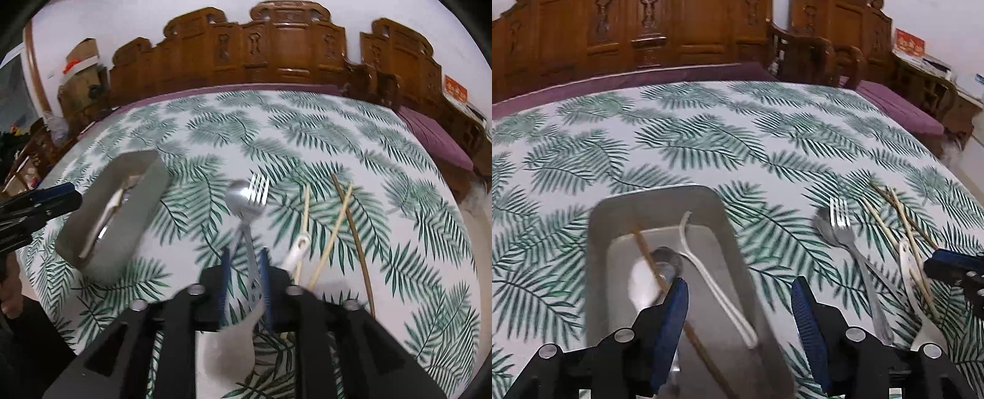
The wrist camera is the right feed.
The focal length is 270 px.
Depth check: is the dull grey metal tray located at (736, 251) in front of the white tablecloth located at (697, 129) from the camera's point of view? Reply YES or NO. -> YES
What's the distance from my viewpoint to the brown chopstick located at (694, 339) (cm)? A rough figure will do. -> 19 cm
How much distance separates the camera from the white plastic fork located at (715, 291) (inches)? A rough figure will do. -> 9 in
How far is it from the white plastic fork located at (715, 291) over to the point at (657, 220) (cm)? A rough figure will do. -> 10 cm
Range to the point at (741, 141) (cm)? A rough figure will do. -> 43 cm
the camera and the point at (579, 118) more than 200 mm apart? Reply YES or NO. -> YES
